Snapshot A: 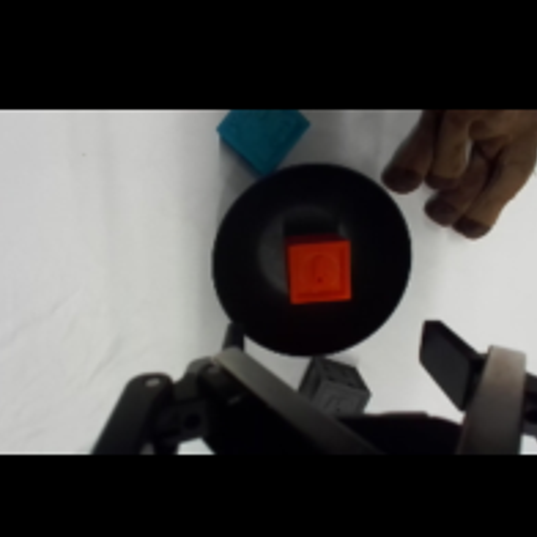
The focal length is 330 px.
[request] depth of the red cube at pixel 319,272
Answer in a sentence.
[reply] The distance between the lens and the red cube at pixel 319,272 is 30.6 centimeters.
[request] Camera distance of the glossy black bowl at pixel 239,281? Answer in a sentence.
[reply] The glossy black bowl at pixel 239,281 has a depth from the camera of 33.1 centimeters.
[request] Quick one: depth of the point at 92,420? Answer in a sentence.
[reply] Seen from the camera, the point at 92,420 lies at a depth of 37.8 centimeters.
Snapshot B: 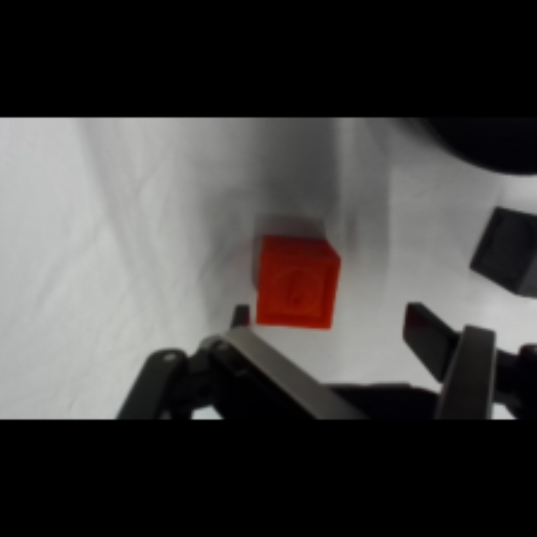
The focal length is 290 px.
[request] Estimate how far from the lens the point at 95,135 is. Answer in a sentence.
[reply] The point at 95,135 has a depth from the camera of 21.6 centimeters.
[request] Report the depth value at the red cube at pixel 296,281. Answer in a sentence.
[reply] The red cube at pixel 296,281 lies at roughly 20.3 centimeters from the camera.
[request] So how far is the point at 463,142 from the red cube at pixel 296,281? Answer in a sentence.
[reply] The vector from the point at 463,142 to the red cube at pixel 296,281 has a length of 14.8 centimeters.
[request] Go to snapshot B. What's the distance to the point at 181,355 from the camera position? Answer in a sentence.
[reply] The z-distance from the camera to the point at 181,355 is 10.1 centimeters.
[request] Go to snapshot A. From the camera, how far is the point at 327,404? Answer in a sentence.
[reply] From where the picture was taken, the point at 327,404 is about 33.6 centimeters away.
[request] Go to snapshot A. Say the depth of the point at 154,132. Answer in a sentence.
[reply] The camera is separated from the point at 154,132 by 32.1 centimeters.
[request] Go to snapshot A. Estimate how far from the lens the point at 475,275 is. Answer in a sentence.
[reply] The estimated depth of the point at 475,275 from the camera is 37.0 centimeters.
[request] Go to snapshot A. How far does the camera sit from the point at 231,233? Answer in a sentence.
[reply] The range from the camera to the point at 231,233 is 30.6 centimeters.
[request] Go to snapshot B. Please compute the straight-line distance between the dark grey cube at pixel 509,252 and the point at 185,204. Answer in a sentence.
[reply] The distance of the dark grey cube at pixel 509,252 from the point at 185,204 is about 25.0 centimeters.
